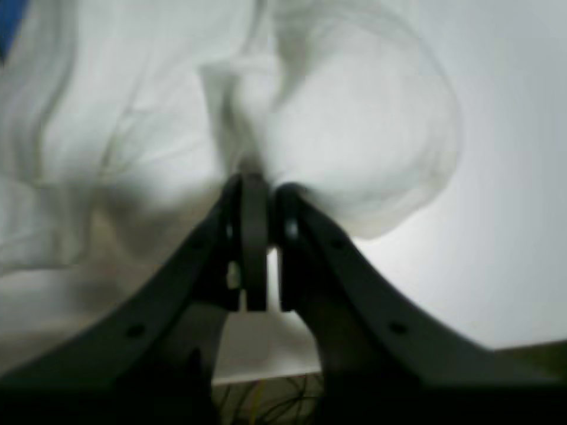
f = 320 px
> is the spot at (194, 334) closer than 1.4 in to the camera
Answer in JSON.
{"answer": false}
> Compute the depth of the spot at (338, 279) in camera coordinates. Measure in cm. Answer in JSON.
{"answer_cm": 7.1}
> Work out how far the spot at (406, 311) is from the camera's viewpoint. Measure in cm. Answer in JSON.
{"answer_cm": 6.3}
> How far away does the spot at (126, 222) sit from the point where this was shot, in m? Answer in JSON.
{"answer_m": 0.126}
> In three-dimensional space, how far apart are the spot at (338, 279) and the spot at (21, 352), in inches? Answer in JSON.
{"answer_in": 5.6}
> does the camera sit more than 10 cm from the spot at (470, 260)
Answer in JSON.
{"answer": true}
